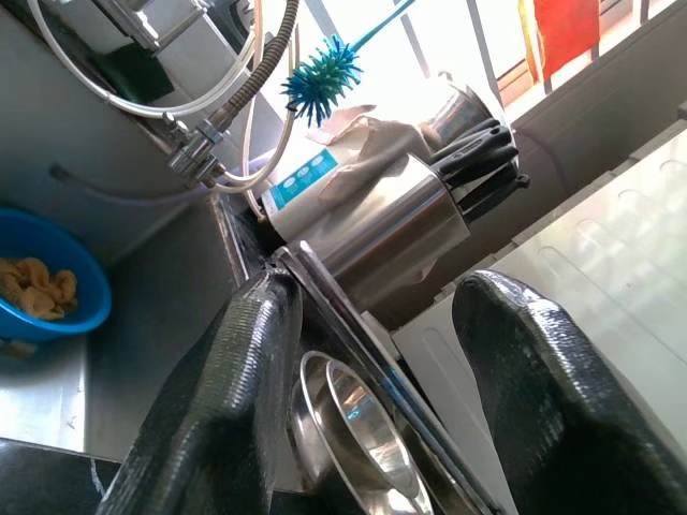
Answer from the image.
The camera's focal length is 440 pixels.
- pixel 664,336 camera range: 62.4 cm
- nearer to lens (pixel 125,122 / pixel 424,323): pixel 125,122
- greater camera distance (pixel 320,186, pixel 485,352): pixel 320,186
- est. distance pixel 125,122 to pixel 664,336: 78.7 cm
- depth order pixel 661,366 vs pixel 439,318 - farther: pixel 439,318
- distance pixel 320,186 to pixel 439,318: 36.6 cm
- Euclidean distance pixel 424,323 to pixel 485,352: 72.1 cm
